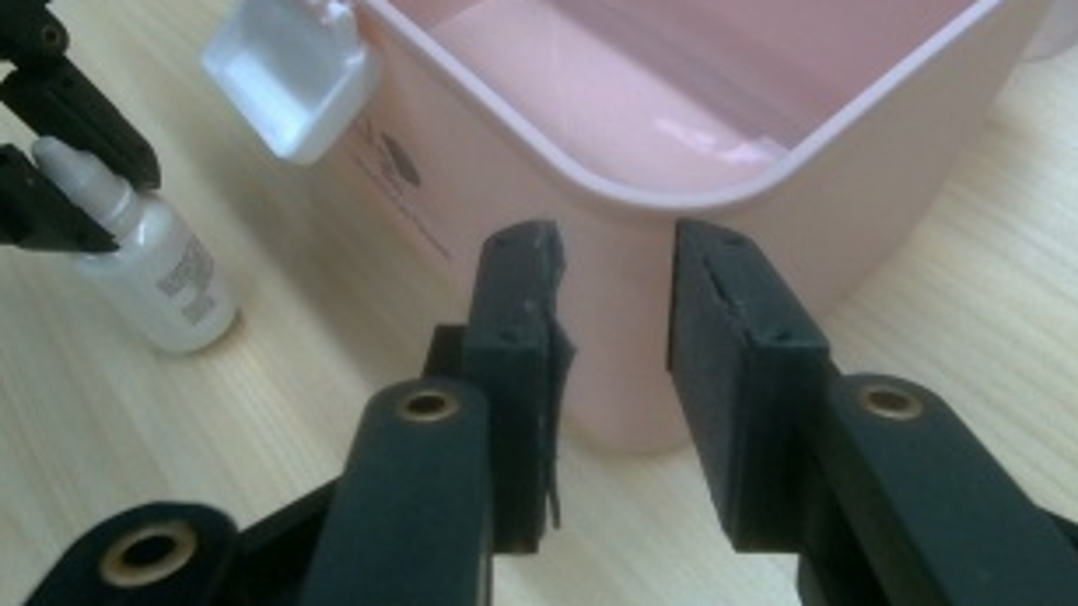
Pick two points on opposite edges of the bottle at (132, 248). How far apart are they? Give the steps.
Real size ≈ 7.9 cm
Edge pixels: (31, 147), (219, 335)
Size in the image = sqrt((219 - 31)^2 + (335 - 147)^2) = 266 px
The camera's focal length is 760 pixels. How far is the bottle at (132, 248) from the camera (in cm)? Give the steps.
Distance = focal length * real size / size in the image = 760 * 7.9 / 266 = 22.6 cm
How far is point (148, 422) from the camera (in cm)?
23.9
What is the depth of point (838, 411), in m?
0.067
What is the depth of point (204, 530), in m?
0.058
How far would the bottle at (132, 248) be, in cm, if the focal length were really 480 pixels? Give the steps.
Distance = focal length * real size / size in the image = 480 * 7.9 / 266 = 14.3 cm
